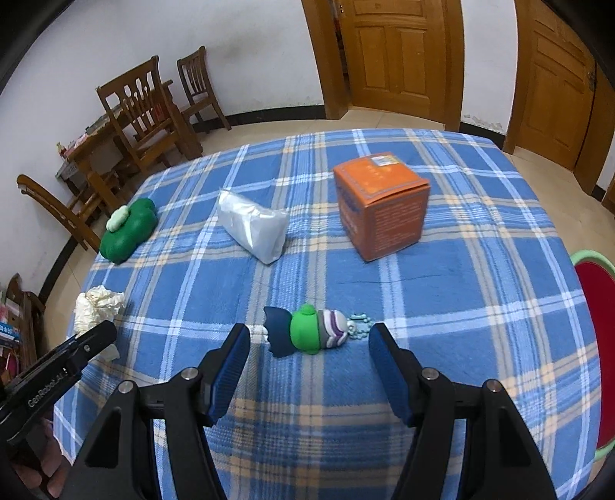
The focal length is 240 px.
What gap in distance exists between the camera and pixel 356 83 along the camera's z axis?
1.440 metres

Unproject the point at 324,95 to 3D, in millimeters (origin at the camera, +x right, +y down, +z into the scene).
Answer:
(118, -1257, 1390)

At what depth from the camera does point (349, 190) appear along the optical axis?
12.7 centimetres

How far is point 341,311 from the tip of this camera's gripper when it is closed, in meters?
0.023

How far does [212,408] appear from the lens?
6.3 centimetres

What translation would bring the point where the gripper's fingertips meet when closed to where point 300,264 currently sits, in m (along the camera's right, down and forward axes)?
(-0.006, -0.038, 0.032)

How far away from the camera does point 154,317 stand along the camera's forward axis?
0.531 feet

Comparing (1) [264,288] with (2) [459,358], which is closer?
(2) [459,358]

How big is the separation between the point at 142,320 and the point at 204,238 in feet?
0.305

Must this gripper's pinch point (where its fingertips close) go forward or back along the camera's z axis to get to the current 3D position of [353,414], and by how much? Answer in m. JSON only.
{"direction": "back", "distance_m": 0.026}

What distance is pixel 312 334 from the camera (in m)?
0.115

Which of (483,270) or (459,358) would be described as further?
(483,270)

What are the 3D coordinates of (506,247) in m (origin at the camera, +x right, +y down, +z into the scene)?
(0.151, -0.015, 0.132)

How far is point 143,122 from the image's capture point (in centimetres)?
87.0

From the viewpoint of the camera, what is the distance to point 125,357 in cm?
14.6

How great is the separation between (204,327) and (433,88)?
1.899m

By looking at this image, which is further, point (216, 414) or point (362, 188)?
point (362, 188)

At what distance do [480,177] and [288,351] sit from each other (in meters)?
0.236

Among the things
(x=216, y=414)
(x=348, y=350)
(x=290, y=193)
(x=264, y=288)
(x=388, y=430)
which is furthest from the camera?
(x=290, y=193)

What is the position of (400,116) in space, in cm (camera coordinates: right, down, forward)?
(70.2, -114.6, 143.1)

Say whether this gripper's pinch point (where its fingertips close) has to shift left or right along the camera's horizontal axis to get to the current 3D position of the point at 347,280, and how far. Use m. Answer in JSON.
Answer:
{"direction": "right", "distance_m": 0.024}

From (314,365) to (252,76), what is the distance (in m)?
2.073

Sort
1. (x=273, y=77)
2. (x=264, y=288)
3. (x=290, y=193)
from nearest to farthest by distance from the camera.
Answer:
(x=264, y=288)
(x=290, y=193)
(x=273, y=77)

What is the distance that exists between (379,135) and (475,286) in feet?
0.694

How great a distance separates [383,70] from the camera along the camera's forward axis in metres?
1.238

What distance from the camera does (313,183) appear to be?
0.212 m

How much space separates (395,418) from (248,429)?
80mm
